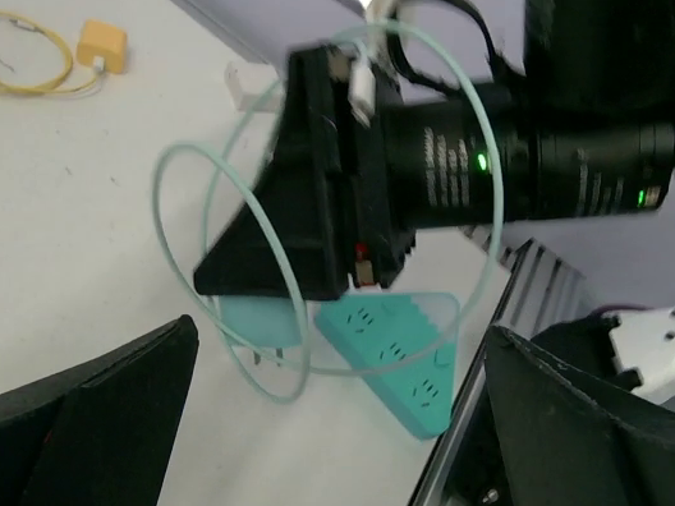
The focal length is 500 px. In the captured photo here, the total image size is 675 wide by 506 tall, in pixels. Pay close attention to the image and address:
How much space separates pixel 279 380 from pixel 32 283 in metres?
0.199

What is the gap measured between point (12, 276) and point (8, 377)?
7.9 centimetres

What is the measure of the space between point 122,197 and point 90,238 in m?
0.053

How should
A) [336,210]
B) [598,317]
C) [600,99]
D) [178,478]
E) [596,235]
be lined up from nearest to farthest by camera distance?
[600,99]
[336,210]
[178,478]
[598,317]
[596,235]

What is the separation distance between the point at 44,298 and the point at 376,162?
30.1cm

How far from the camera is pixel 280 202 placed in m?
0.219

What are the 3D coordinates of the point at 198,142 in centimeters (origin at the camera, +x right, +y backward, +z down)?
(-14.4, -53.1, -11.4)

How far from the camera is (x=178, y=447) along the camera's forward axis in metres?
0.349

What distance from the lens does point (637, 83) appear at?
152 millimetres

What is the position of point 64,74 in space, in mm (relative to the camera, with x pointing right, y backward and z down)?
(-266, -504, -174)

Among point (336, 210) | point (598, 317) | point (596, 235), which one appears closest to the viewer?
point (336, 210)

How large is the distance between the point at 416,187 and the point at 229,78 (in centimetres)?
46.0

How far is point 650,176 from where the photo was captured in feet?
0.587

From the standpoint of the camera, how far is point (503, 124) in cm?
19.0

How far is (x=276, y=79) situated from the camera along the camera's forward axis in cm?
60.3

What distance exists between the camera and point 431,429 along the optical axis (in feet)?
1.338

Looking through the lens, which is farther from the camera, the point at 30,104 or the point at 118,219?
the point at 30,104

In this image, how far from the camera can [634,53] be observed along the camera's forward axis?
0.477ft

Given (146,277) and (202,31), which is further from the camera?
(202,31)

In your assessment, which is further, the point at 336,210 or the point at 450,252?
the point at 450,252

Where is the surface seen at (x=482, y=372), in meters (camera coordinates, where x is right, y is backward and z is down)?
(0.149, -0.500, 0.122)

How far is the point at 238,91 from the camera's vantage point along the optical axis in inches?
22.80

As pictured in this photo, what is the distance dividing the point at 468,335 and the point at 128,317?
33.5cm
